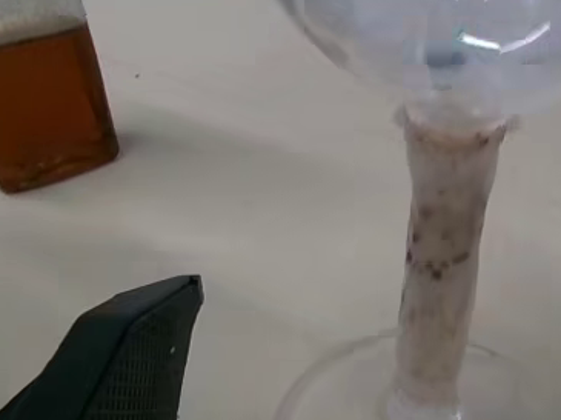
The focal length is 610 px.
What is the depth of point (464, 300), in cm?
11.3
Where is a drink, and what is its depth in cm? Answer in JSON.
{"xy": [31, 99], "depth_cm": 26.0}
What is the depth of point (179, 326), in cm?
9.2
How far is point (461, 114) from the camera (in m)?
0.088
